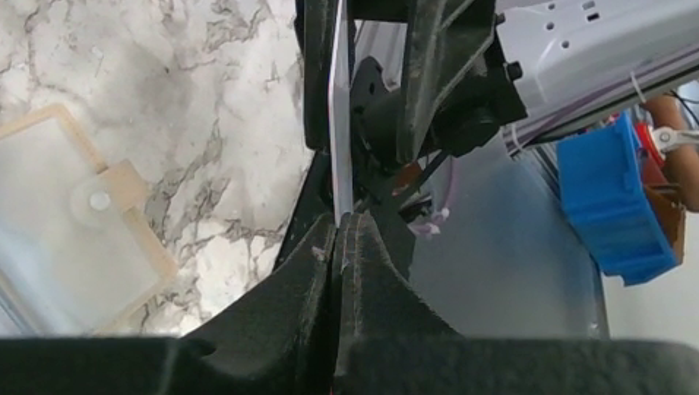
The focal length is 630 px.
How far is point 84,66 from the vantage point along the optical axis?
0.344m

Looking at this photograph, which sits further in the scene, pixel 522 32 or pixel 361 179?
pixel 361 179

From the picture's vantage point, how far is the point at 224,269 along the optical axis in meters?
0.376

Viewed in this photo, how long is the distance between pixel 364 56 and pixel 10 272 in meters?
0.410

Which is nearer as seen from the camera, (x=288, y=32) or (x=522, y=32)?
(x=522, y=32)

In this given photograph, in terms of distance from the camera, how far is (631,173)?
85.2 centimetres

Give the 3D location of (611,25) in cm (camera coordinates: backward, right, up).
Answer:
(-41.9, 18.0, 11.8)

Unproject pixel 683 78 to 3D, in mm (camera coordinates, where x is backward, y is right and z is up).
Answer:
(-675, 369, 131)

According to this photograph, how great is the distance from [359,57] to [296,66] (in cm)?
10.4

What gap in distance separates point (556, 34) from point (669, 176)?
23.54 inches

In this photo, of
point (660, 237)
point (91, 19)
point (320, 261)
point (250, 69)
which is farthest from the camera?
point (660, 237)

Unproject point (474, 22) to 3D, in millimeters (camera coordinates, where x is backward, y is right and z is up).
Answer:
(-213, 43, 60)

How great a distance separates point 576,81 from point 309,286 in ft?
1.301

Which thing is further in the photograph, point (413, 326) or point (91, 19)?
point (91, 19)

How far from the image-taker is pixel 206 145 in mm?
400

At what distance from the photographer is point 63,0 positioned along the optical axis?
1.136ft

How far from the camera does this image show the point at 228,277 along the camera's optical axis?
0.377 meters

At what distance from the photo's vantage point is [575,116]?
77.6 cm

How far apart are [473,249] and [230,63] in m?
0.328

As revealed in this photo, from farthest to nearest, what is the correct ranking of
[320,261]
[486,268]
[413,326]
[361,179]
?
[486,268] → [361,179] → [320,261] → [413,326]

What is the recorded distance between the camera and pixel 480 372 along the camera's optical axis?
0.033 m

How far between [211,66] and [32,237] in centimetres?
18.9

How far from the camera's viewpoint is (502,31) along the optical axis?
0.452 m
